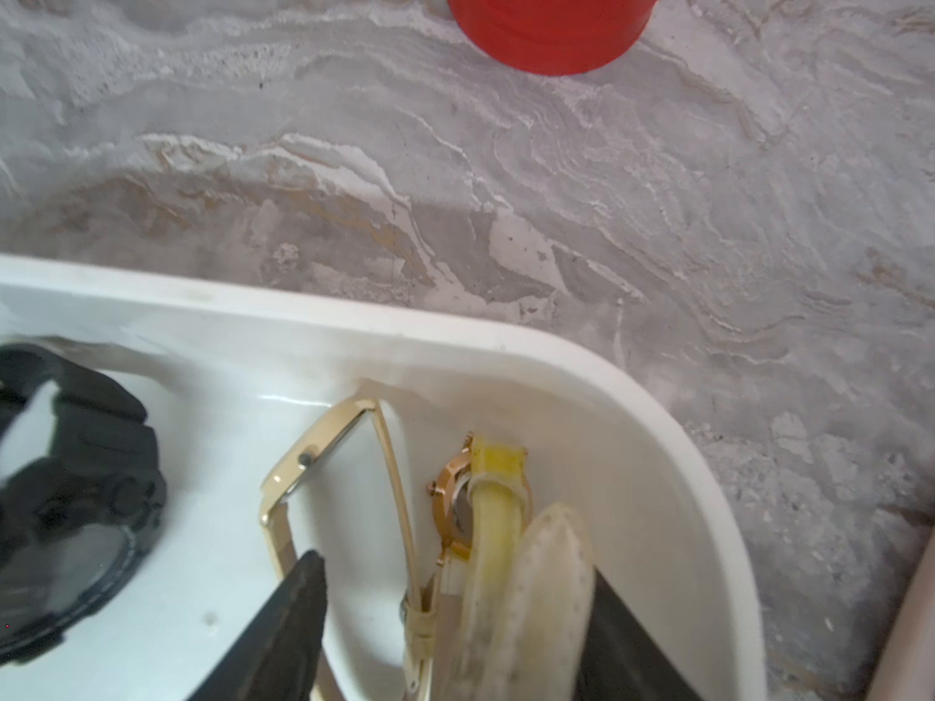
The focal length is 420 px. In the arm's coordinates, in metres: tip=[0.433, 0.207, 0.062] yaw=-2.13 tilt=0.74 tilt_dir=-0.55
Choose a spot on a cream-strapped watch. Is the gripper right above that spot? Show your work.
Cream-strapped watch: at (519, 582)
Going straight down, the gripper lands at: (449, 547)
Offset right in the image ≈ 0.012 m
Offset up in the image ≈ 0.006 m (measured in the arm's xy plane; from this camera angle, the point appears below the landing spot)
Image right, in the arm's axes = (cos(yaw), sin(yaw)) = (cos(-2.13), sin(-2.13)) = (-0.531, -0.848)
Image up, in the arm's axes = (-sin(yaw), cos(yaw)) = (0.848, -0.531)
Move = offset right · image right + offset up · image up = 0.012 · (-0.531, -0.848) + 0.006 · (0.848, -0.531) = (-0.001, -0.013) m
Goal = tip + move = (0.433, 0.207) + (-0.001, -0.013) = (0.432, 0.194) m
Length of the move = √((-0.001)² + (-0.013)²) = 0.013 m
Lined up (within 0.02 m)? 0.013 < 0.02, so yes
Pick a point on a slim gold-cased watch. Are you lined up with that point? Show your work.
Slim gold-cased watch: at (322, 436)
Going straight down, the gripper lands at: (449, 547)
Offset right in the image ≈ -0.037 m
Offset up in the image ≈ 0.029 m
Image right, in the arm's axes = (cos(yaw), sin(yaw)) = (cos(-2.13), sin(-2.13)) = (-0.531, -0.848)
Image up, in the arm's axes = (-sin(yaw), cos(yaw)) = (0.848, -0.531)
Move = offset right · image right + offset up · image up = -0.037 · (-0.531, -0.848) + 0.029 · (0.848, -0.531) = (0.044, 0.016) m
Goal = tip + move = (0.433, 0.207) + (0.044, 0.016) = (0.477, 0.223) m
Length of the move = √(0.044² + 0.016²) = 0.047 m
Lined up (within 0.02 m)? 0.047 ≥ 0.02, so no
